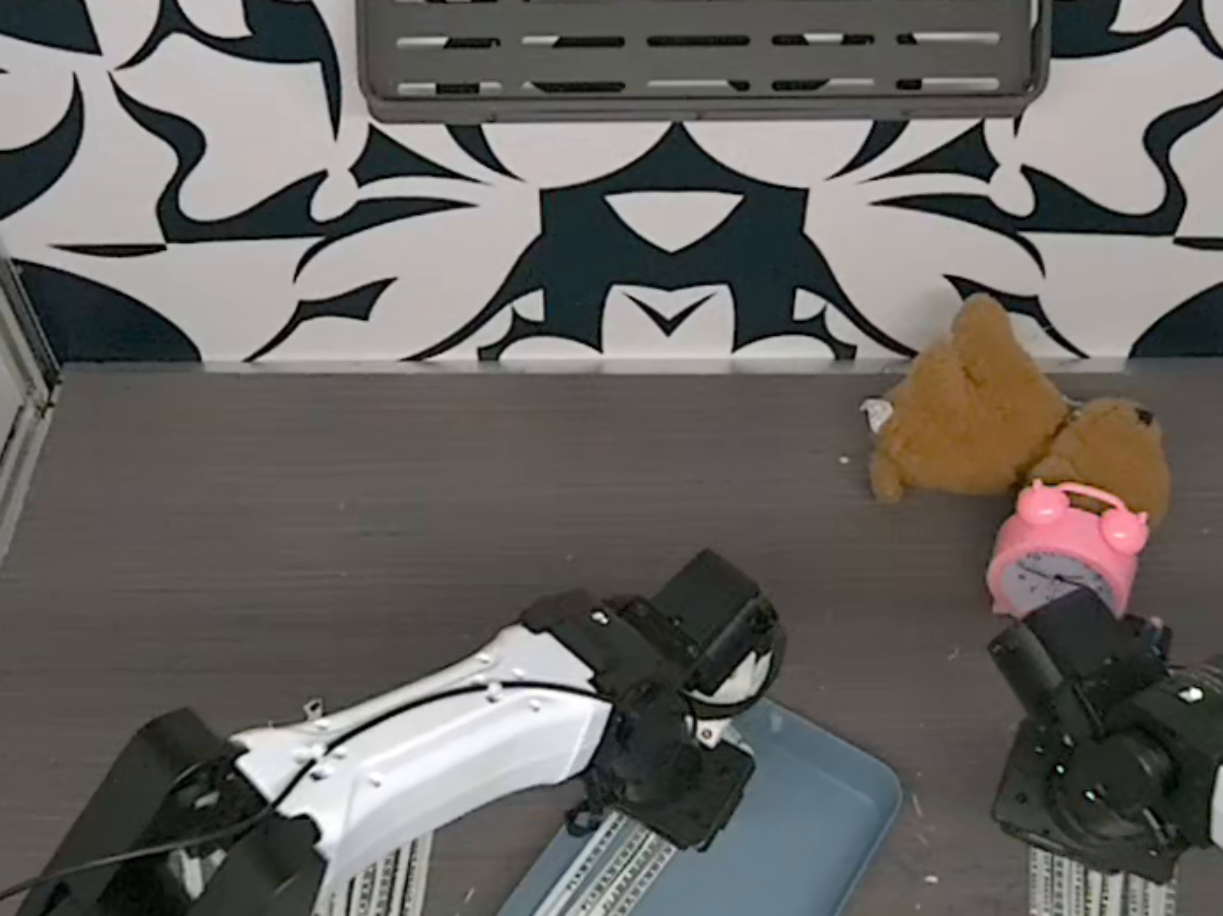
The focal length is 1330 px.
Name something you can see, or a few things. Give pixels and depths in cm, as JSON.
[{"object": "brown teddy bear", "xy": [978, 412], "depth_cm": 107.6}]
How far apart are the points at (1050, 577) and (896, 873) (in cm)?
26.2
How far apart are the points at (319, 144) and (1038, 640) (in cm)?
71.5
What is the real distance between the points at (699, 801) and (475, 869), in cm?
20.8
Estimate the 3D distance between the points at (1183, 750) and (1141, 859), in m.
0.197
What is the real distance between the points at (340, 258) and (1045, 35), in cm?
61.0
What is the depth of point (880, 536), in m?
1.104
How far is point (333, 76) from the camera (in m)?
1.042
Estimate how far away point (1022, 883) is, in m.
0.920
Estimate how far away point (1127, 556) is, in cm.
98.3
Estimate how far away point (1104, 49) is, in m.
1.035
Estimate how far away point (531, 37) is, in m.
1.013
